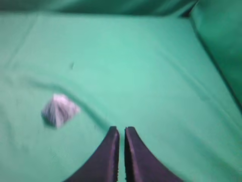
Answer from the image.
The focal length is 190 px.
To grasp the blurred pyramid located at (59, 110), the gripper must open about 0.057 meters.
